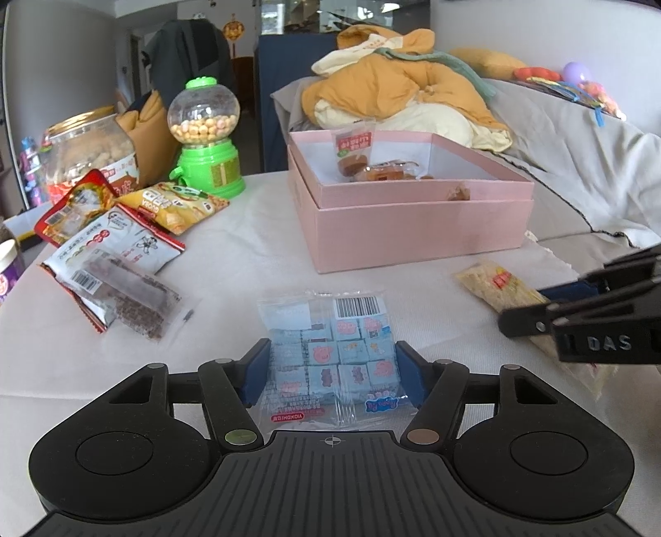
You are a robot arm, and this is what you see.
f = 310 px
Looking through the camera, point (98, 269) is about 17.0 cm away.
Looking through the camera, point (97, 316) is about 16.5 cm away.
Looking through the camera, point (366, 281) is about 21.5 cm away.
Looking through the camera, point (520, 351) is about 15.9 cm away.
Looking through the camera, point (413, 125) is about 77.8 cm away.
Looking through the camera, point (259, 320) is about 18.3 cm away.
